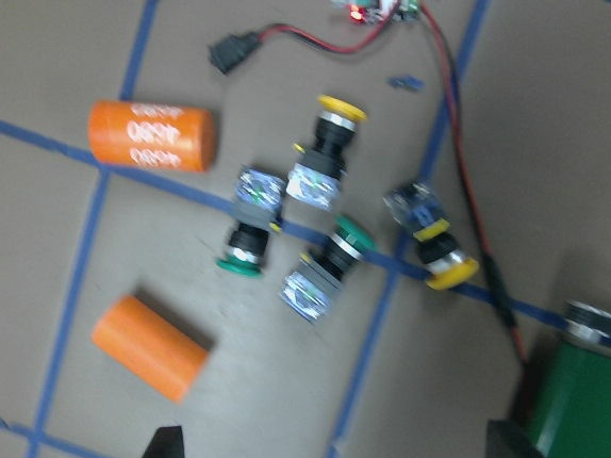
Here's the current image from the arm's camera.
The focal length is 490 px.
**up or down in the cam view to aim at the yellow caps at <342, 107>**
Up, as the camera sees it.

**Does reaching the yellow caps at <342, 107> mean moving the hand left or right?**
Right, as far as I can tell.

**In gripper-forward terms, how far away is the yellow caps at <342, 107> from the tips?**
Estimated 22.3 cm.

